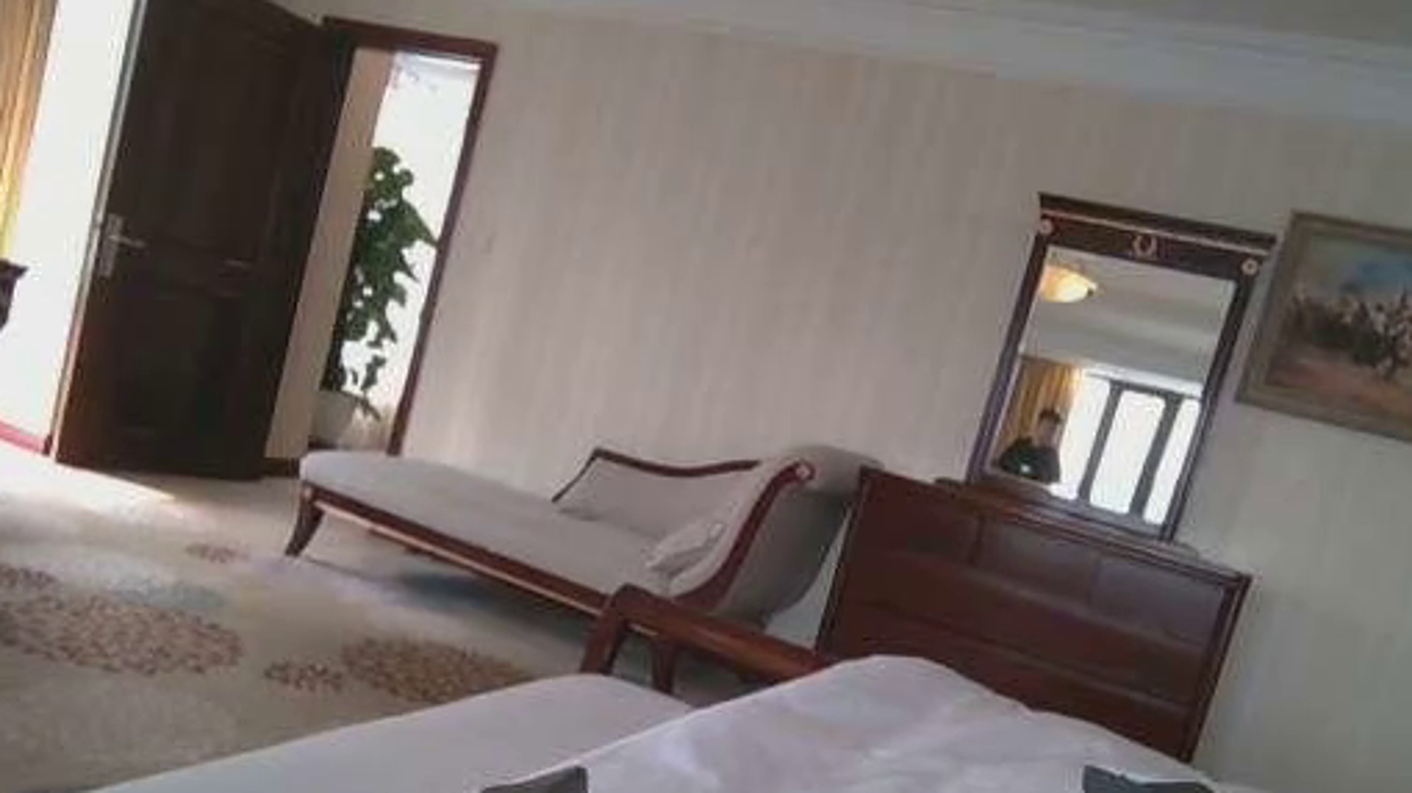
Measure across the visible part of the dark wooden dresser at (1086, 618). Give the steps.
Physical span: about 112.4 cm
Edge pixels: (841, 550), (1223, 656)
Span in pixels = sqrt((1223 - 841)^2 + (656 - 550)^2) = 396 px
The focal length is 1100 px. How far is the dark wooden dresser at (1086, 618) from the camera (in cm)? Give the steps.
Distance from the camera = focal length * physical span / span in pixels = 1100 * 112.4 / 396 = 312.2 cm
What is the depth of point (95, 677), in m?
2.355
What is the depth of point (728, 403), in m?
3.968
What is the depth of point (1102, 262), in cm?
346.2
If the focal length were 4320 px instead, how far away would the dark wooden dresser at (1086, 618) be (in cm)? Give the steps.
Distance from the camera = focal length * physical span / span in pixels = 4320 * 112.4 / 396 = 1226.2 cm
